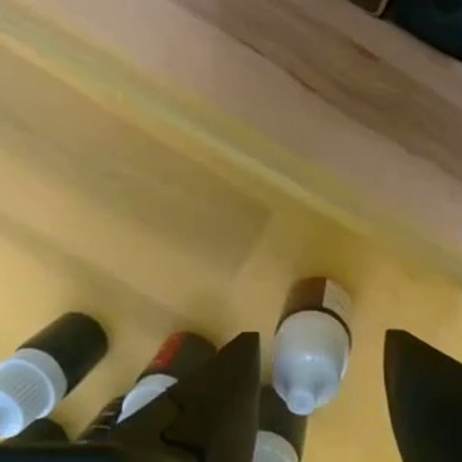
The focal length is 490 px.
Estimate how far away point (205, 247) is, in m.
0.139
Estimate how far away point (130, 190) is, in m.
0.137
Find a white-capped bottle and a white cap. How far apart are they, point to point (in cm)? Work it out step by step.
White-capped bottle: at (313, 335), depth ≈ 11.2 cm
White cap: at (24, 392), depth ≈ 11.9 cm
Offset in the image plane ≈ 7.3 cm
Depth offset = 11.9 - 11.2 = 0.7 cm
Straight-line distance = √(offset in the image plane² + depth offset²) = √(7.3² + 0.7²) = 7.3 cm
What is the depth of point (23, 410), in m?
0.118
